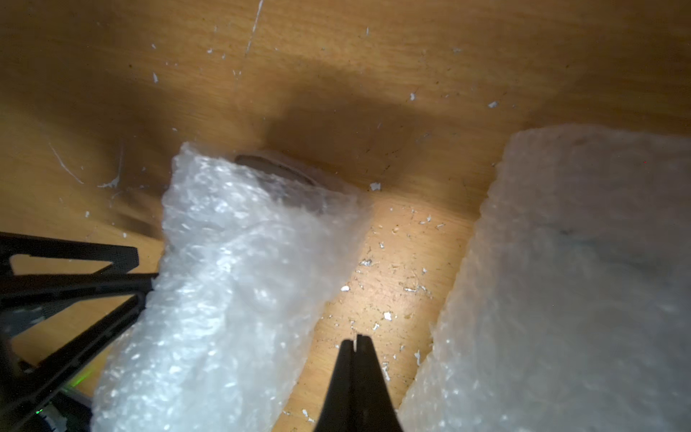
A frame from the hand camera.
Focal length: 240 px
> What's the depth to the point at (x=148, y=62)? In metres, please. A rough figure will do.
0.19
> Camera-to-point at (x=437, y=100) range? In metres, please. A rough figure will do.
0.15
> Is the separation between the point at (x=80, y=82) and the camera under 0.1m? Yes or no?
No
> how far away is the point at (x=355, y=111) from the point at (x=275, y=102)
In metres, please. A rough figure will do.
0.06
> Find the depth of the point at (x=428, y=163). In metres, please. A rough figure will do.
0.16
